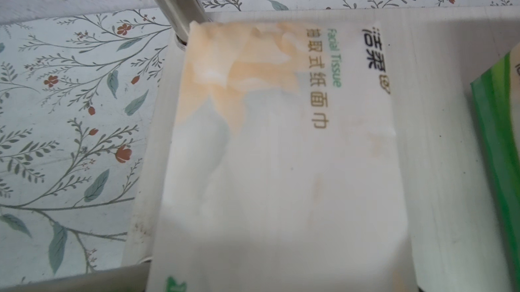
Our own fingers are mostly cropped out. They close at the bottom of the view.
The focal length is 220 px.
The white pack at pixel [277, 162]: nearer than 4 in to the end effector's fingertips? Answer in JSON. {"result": true}
